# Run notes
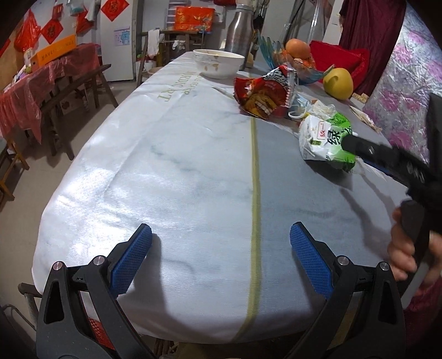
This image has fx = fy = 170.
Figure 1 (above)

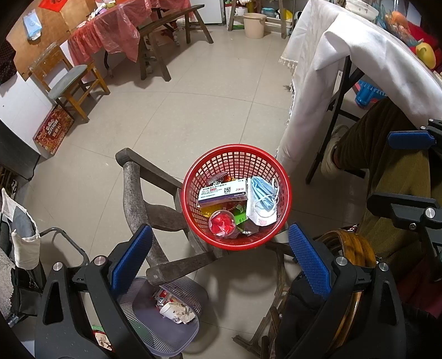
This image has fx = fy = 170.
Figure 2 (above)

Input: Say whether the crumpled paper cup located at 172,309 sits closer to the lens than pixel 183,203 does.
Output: Nope.
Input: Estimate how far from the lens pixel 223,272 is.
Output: Approximately 63.5 cm.
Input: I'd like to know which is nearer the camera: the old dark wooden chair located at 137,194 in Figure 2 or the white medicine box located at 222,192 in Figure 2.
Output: The old dark wooden chair.
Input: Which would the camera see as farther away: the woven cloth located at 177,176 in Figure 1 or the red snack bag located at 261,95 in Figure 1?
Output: The red snack bag.
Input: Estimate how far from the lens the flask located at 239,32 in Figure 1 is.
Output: Approximately 33.3 cm.
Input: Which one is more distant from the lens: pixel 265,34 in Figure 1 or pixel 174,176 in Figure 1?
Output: Pixel 265,34 in Figure 1.
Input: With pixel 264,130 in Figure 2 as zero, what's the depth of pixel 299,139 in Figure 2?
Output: Approximately -58.2 cm.
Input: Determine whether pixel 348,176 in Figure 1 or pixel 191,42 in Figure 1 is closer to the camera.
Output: Pixel 348,176 in Figure 1.
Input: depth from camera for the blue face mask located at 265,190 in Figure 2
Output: Approximately 34.5 cm.
